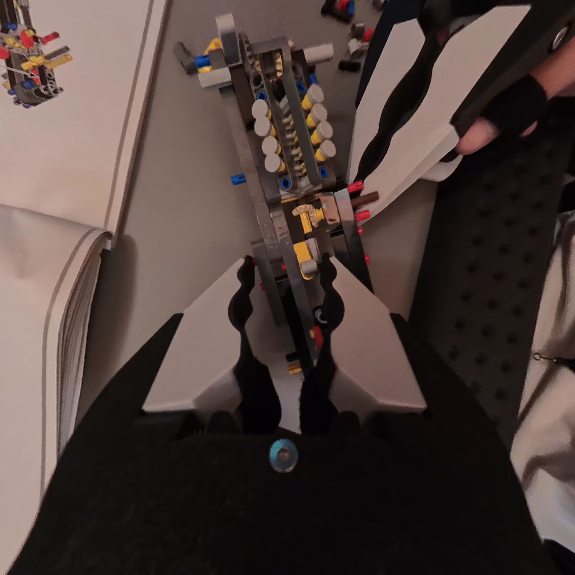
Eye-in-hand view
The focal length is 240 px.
* **camera range to pixel <292, 300> (cm):** 14.7
* **lens-to-pixel <107, 290> distance (cm):** 15.4
* **pixel <573, 449> vs pixel <231, 112> farther:** pixel <573, 449>
* **pixel <481, 177>-pixel <29, 489> closer to camera:** pixel <29, 489>
